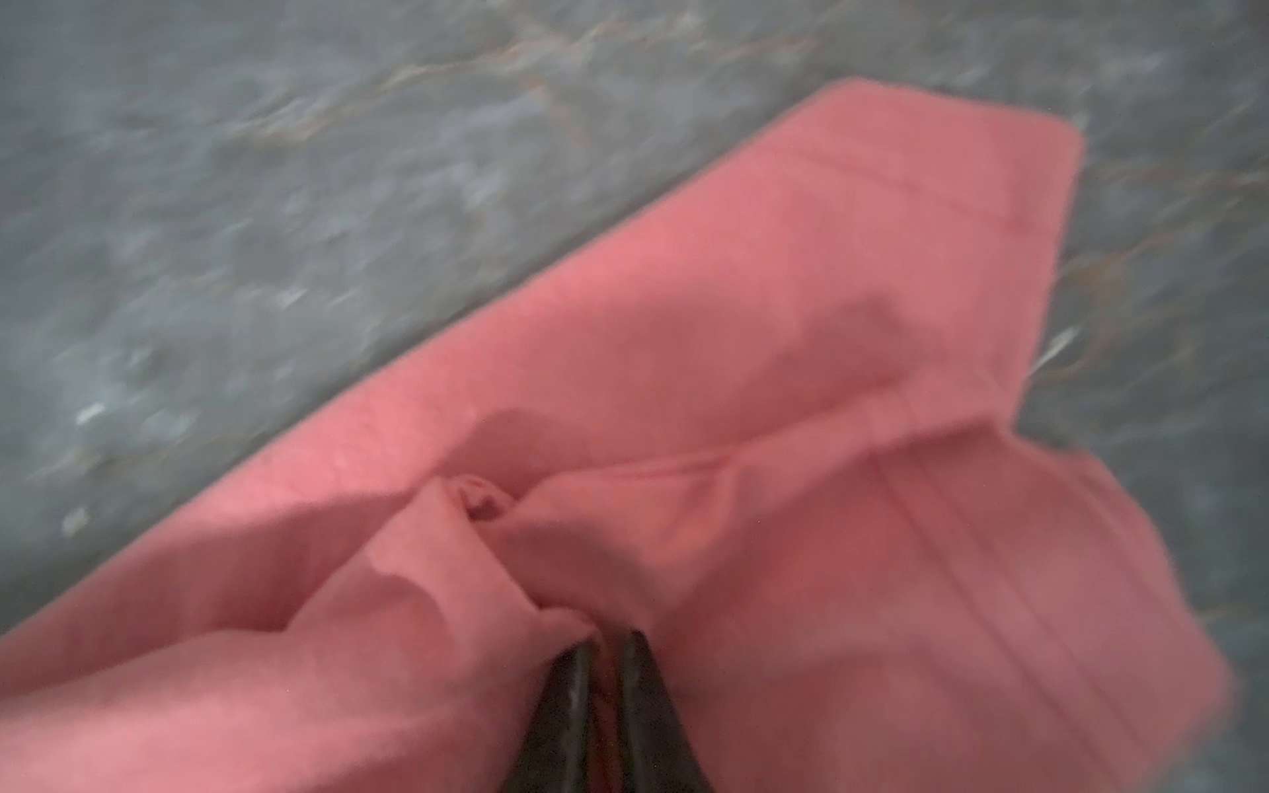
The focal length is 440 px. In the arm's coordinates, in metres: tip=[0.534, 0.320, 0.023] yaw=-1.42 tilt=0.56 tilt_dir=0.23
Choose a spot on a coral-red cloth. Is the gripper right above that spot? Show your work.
Coral-red cloth: at (755, 345)
Spot straight below the gripper: (601, 650)
Error right in the image ≈ 0.035 m
Error up in the image ≈ 0.061 m
Image right, in the arm's axes = (cos(yaw), sin(yaw)) = (cos(-1.42), sin(-1.42)) = (0.150, -0.989)
Image up, in the arm's axes = (-sin(yaw), cos(yaw)) = (0.989, 0.150)
Move = error right × image right + error up × image up = 0.035 × (0.150, -0.989) + 0.061 × (0.989, 0.150) = (0.066, -0.025) m
New position = tip + move = (0.534, 0.320) + (0.066, -0.025) = (0.600, 0.295) m
Distance to move = √(0.066² + (-0.025)²) = 0.071 m
Lined up (within 0.02 m)? 0.071 ≥ 0.02, so no
